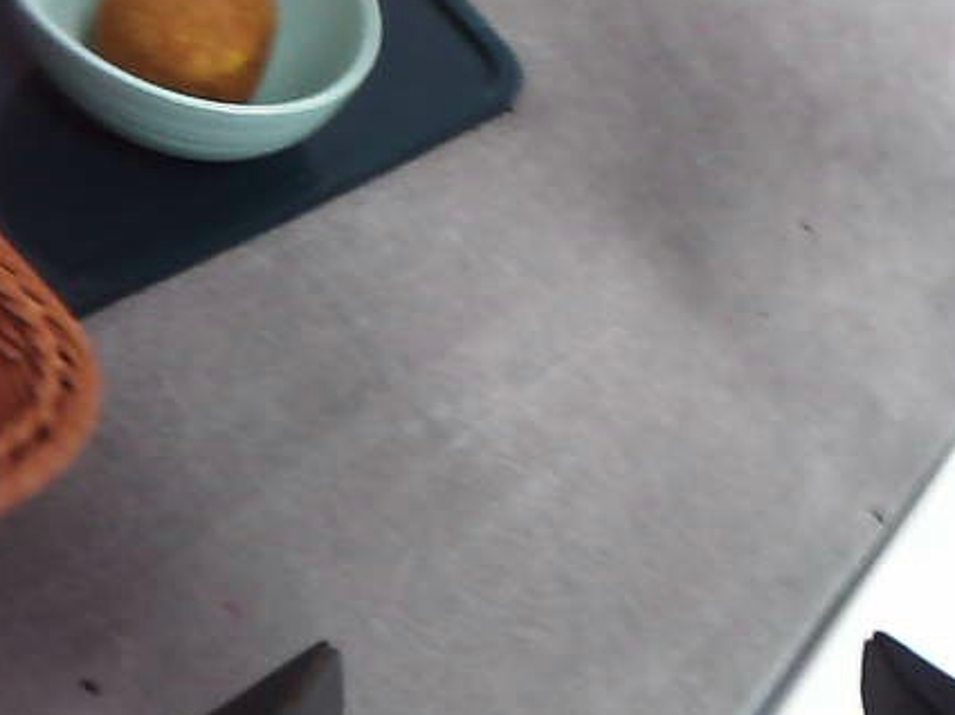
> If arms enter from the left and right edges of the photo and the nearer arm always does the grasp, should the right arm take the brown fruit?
No.
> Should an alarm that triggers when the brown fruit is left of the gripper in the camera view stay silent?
No.
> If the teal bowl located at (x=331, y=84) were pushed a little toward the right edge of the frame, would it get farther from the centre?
No.
